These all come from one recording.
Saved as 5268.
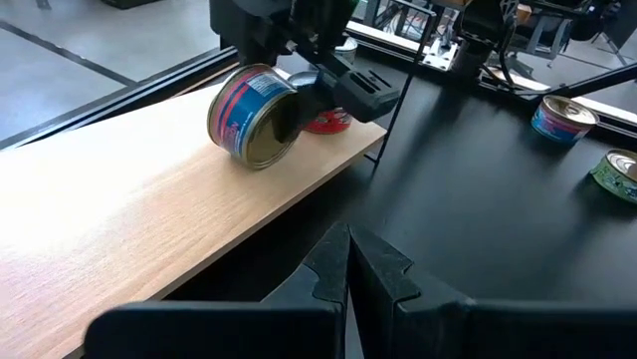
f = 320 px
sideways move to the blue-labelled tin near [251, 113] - 3in to the left
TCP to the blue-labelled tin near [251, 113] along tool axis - 7in
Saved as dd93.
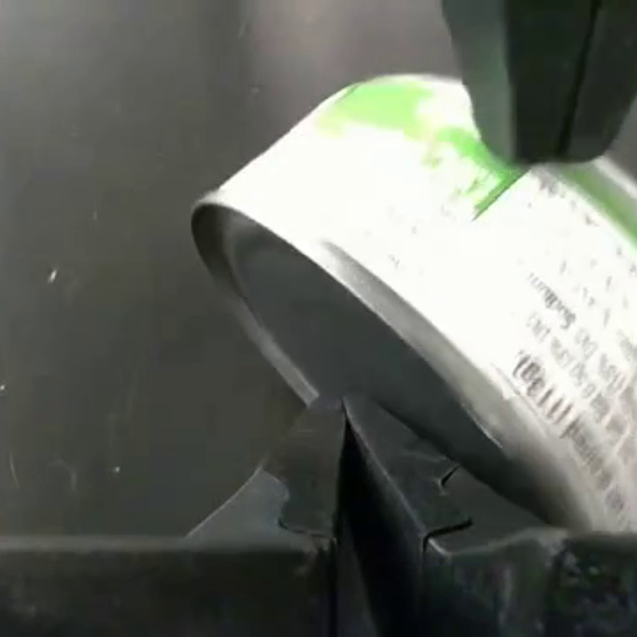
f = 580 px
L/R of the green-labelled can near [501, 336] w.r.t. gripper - Right
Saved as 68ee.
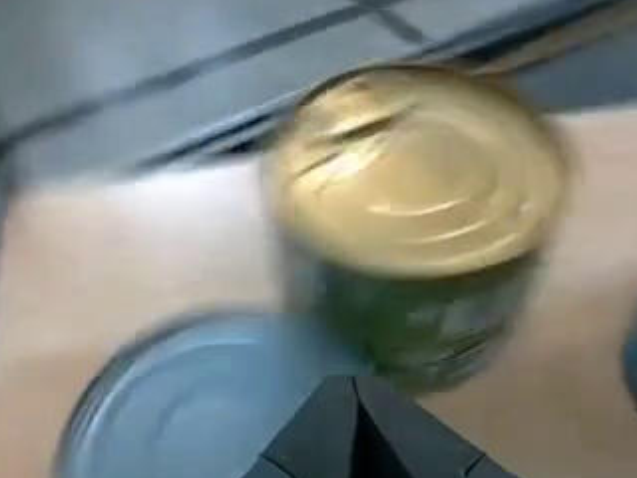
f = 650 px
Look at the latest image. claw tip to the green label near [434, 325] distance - 3in
